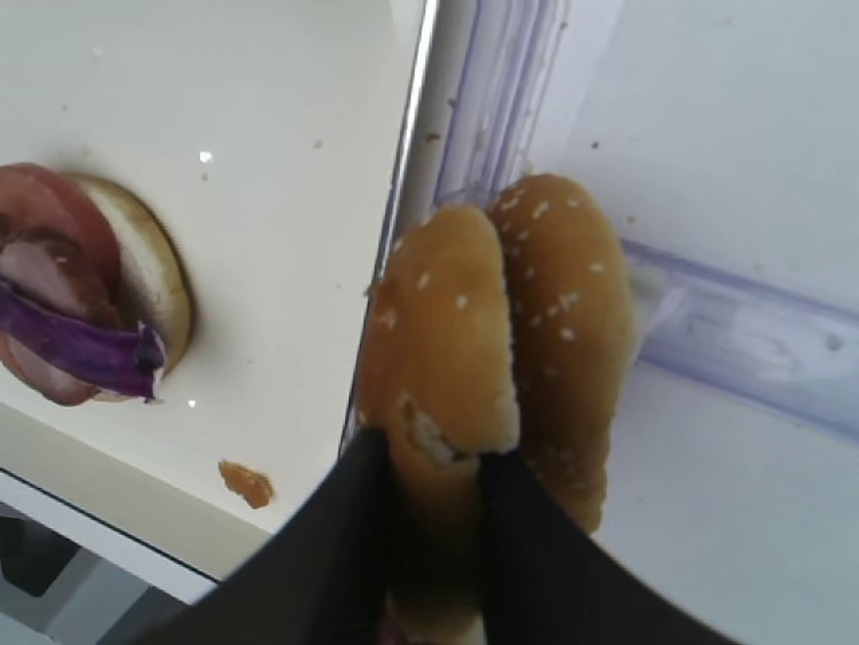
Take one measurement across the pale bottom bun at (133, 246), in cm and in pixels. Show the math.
Real size ≈ 7.0 cm
Opposite edges: (107, 180), (179, 360)
Size in pixels = √((179 - 107)² + (360 - 180)²) = 194 px
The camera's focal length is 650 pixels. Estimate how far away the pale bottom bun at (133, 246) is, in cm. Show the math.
Depth = focal length · real size / size in pixels = 650 · 7.0 / 194 = 23.5 cm
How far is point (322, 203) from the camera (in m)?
0.22
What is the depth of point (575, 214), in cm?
13.1
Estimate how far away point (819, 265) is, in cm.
17.1
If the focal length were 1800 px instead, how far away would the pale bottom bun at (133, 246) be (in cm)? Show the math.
Depth = focal length · real size / size in pixels = 1800 · 7.0 / 194 = 64.9 cm
